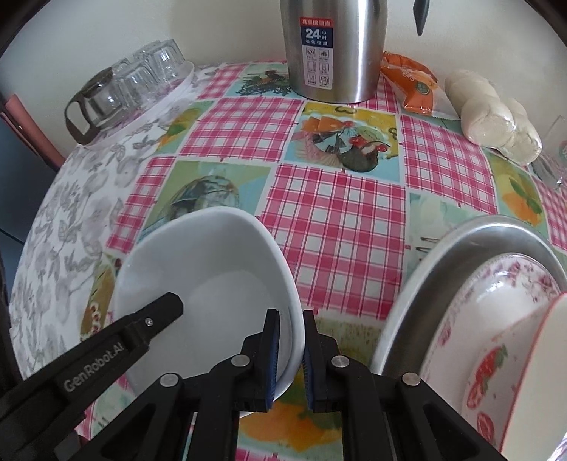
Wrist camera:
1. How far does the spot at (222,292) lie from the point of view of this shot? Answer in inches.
6.3 in
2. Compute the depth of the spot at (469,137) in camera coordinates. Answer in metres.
0.210 m
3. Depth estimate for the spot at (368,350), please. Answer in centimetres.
14.0 cm
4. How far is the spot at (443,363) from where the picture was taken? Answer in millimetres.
101 mm
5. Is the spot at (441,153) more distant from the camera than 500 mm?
No
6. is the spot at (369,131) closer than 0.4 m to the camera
Yes
